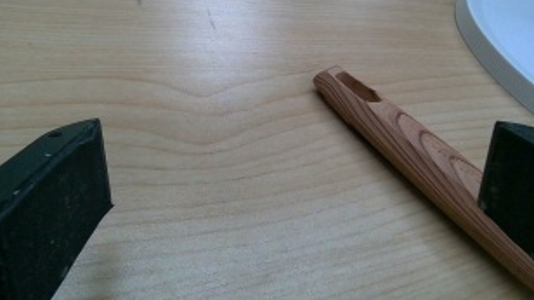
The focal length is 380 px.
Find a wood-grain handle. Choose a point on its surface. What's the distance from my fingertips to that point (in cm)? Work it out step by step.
Where the fingertips would meet: at (287, 151), depth ≈ 11.4 cm
Wood-grain handle: at (444, 176), depth ≈ 13.7 cm
Ahead = object depth - fingertip depth = 13.7 - 11.4 = 2.3 cm
Right of the fingertips ≈ 6.0 cm
Down from the fingertips ≈ 1.1 cm
Distance = sqrt(ahead^2 + right^2 + down^2) = sqrt(2.3^2 + 6.0^2 + 1.1^2) = 6.5 cm
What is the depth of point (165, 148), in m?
0.138
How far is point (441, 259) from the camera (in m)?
0.131
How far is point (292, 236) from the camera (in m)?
0.125
